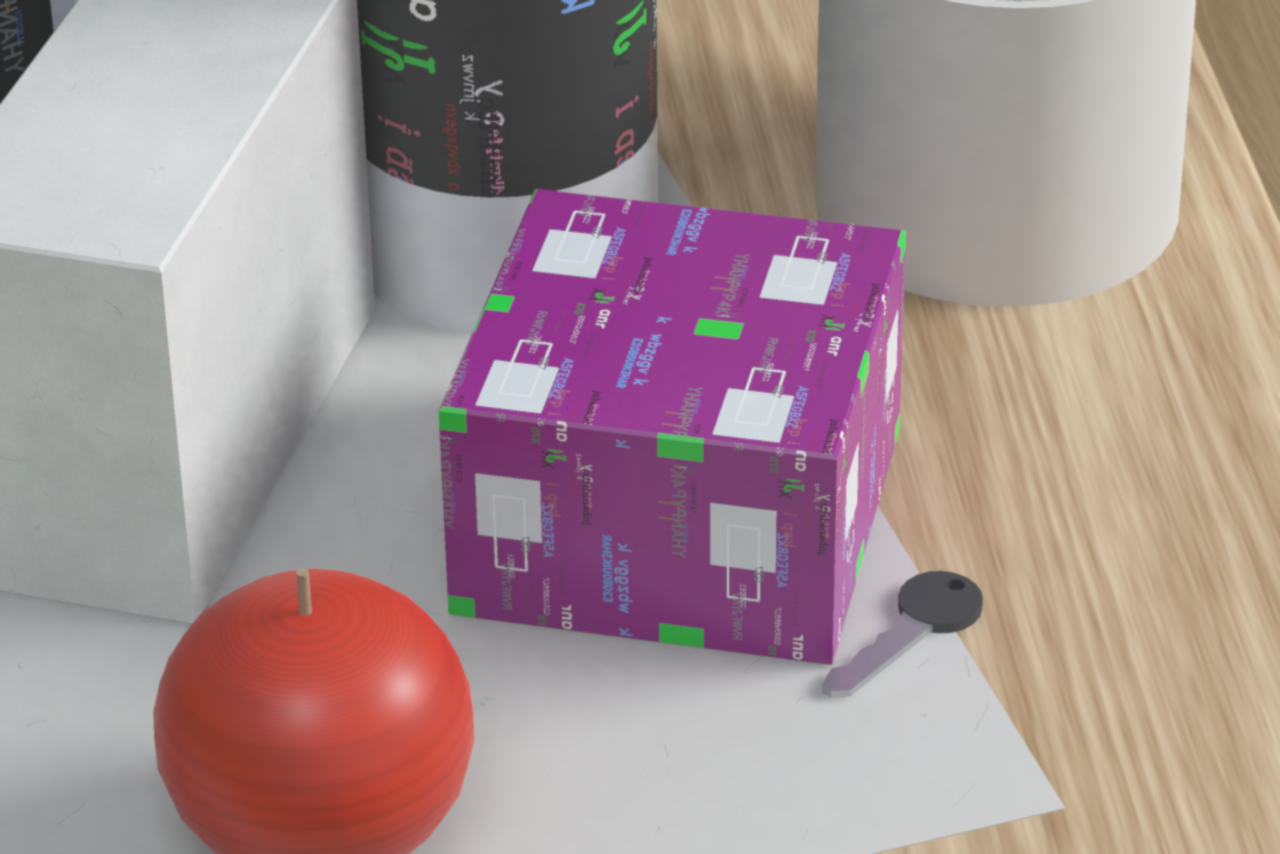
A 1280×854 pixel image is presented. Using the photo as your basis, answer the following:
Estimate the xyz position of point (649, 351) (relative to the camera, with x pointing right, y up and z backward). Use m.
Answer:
(0.002, 0.016, -0.902)

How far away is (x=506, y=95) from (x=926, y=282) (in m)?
0.120

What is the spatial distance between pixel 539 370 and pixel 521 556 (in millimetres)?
42

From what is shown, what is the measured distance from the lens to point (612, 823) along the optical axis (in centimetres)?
86.6

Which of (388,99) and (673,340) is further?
(388,99)

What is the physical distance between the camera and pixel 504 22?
0.954 m

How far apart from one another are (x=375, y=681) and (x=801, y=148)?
297mm

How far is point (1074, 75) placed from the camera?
978 mm

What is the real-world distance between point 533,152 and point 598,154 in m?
0.018

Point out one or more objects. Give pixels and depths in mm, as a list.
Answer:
- box (674, 425): 880 mm

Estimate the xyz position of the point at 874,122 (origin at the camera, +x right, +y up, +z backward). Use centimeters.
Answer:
(5.6, 7.3, -100.0)

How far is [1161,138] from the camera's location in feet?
3.306

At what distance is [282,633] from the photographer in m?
0.823

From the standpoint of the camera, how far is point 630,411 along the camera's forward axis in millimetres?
885

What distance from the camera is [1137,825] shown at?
0.864 m

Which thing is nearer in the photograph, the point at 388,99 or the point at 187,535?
the point at 187,535

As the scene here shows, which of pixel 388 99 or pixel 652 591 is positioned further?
pixel 388 99

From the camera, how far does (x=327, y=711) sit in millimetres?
814
